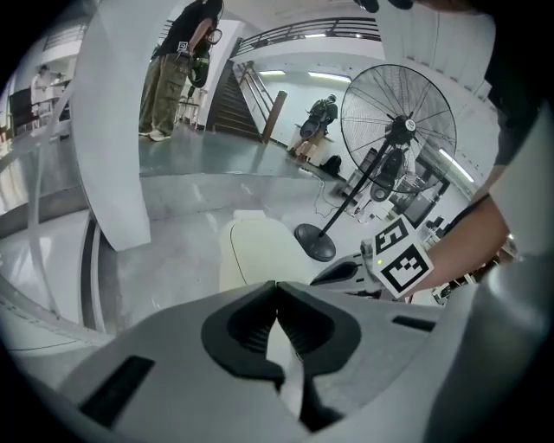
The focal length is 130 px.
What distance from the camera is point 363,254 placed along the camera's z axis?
0.186 meters

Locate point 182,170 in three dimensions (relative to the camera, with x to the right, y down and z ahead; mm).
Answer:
(-556, -286, 662)

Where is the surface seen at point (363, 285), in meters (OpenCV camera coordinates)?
(0.126, 0.096, 0.149)

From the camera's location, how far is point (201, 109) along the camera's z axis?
1652mm

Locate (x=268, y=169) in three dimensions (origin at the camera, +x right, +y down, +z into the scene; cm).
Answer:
(-5.6, -49.1, 127.2)

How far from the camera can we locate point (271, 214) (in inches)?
49.97

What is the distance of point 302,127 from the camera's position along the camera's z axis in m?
2.424

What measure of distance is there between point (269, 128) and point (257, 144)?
89.8 cm

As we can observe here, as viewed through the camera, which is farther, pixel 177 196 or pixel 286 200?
pixel 286 200

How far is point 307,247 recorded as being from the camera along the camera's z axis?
1.041 meters

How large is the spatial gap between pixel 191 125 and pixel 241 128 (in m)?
1.121

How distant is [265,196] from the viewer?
4.107 feet

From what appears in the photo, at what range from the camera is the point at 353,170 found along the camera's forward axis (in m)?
2.807

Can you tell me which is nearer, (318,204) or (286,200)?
(286,200)

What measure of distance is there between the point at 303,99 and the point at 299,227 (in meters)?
4.331

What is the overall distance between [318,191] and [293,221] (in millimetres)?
999

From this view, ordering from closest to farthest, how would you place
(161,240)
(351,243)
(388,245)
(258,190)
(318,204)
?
1. (388,245)
2. (161,240)
3. (258,190)
4. (351,243)
5. (318,204)

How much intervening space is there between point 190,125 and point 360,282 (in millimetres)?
3097

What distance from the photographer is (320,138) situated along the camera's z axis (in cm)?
254.0

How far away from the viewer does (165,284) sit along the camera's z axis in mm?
445

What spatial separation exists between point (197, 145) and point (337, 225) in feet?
6.362

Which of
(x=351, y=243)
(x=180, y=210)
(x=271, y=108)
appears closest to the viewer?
(x=180, y=210)

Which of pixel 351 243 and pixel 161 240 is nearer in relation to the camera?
pixel 161 240
